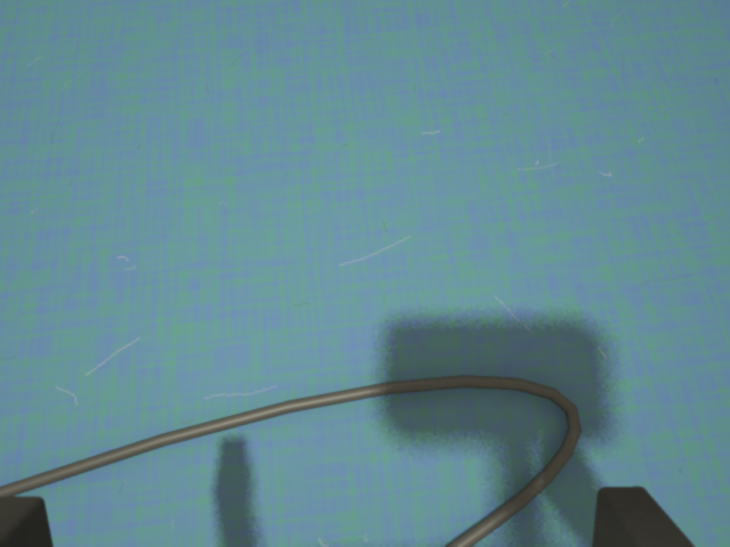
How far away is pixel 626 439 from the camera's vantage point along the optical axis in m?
0.18

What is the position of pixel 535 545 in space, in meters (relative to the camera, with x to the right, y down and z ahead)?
(0.061, 0.097, 0.170)

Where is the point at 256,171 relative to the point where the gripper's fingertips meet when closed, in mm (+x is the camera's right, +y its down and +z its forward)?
(-43, -99, 133)

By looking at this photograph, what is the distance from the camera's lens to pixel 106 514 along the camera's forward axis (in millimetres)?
177

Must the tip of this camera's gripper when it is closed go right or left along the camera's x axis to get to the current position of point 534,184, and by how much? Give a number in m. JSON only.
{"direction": "right", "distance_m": 0.086}

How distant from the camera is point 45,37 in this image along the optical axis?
0.843 feet

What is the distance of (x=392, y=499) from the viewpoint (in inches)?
6.94

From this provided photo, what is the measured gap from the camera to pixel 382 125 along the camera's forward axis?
23.2cm

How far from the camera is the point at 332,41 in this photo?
0.25 m

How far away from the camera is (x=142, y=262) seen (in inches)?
8.30

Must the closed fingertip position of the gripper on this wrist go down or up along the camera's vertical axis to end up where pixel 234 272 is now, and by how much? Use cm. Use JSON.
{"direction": "up", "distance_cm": 5.1}

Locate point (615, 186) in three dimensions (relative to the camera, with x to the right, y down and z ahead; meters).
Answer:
(0.115, -0.040, 0.218)

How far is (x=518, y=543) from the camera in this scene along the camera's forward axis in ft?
0.56

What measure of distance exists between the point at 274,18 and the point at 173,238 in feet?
0.44

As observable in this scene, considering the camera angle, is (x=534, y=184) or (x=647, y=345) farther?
(x=534, y=184)

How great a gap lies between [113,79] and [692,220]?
0.946ft

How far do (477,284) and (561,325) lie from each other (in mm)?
38

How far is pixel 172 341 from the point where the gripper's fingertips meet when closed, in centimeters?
13.1

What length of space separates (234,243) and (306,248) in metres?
0.03

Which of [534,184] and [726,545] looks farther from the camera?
[534,184]

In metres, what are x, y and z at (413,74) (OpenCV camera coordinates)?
(0.025, -0.101, 0.242)

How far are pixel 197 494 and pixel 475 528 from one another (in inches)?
4.04

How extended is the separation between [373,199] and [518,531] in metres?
0.14

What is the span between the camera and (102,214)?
0.720ft
